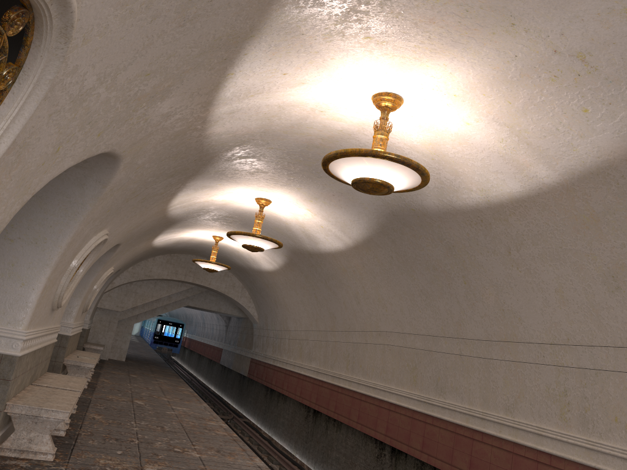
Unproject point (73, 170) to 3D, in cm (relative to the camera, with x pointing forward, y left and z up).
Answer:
(504, 223, 60)

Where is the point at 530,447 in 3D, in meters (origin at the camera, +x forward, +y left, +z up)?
(6.24, -2.50, -2.45)

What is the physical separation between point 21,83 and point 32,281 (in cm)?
404

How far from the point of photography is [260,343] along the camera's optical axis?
18729 mm

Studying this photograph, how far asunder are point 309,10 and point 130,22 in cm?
138

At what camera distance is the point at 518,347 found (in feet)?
21.7

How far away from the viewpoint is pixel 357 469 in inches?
403

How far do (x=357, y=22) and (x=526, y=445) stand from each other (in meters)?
5.10

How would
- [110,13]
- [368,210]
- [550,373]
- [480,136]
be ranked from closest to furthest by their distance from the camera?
[110,13]
[480,136]
[550,373]
[368,210]

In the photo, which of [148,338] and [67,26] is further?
[148,338]

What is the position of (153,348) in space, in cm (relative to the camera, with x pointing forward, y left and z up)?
(3854, 1132, -806)

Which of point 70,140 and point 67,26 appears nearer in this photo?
point 67,26

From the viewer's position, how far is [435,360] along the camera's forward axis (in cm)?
837

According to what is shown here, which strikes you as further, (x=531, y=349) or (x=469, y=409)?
(x=469, y=409)

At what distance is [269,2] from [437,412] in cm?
664

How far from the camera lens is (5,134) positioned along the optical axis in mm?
2184

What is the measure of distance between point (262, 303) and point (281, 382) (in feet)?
10.4

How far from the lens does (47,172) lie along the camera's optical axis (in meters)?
3.33

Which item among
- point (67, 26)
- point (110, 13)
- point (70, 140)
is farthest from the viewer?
point (70, 140)

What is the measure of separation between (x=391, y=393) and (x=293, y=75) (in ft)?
21.5

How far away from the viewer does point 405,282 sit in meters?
8.80

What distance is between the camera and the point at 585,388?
18.6 ft

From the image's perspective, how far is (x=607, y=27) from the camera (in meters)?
3.55
